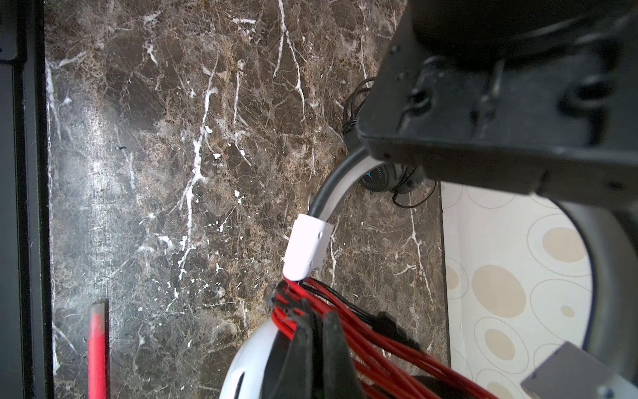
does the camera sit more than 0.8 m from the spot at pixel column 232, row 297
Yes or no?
no
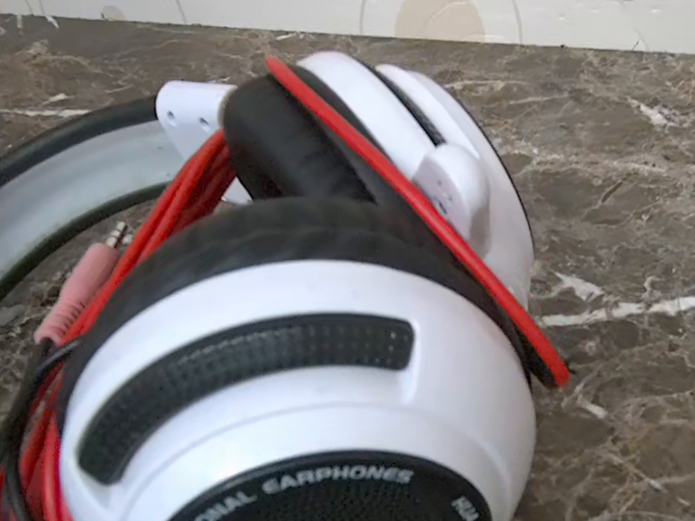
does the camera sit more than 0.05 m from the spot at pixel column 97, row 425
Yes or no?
yes
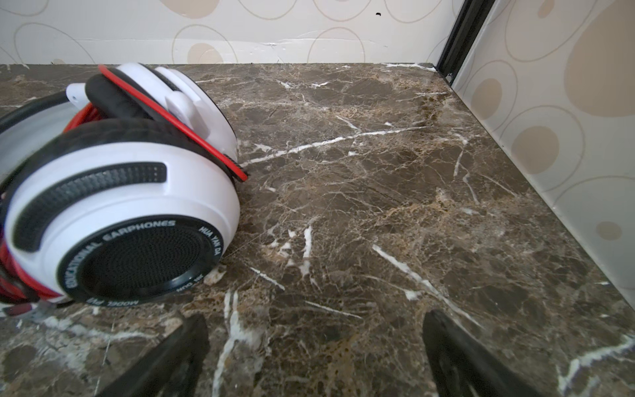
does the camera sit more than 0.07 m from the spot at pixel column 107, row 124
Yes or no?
yes
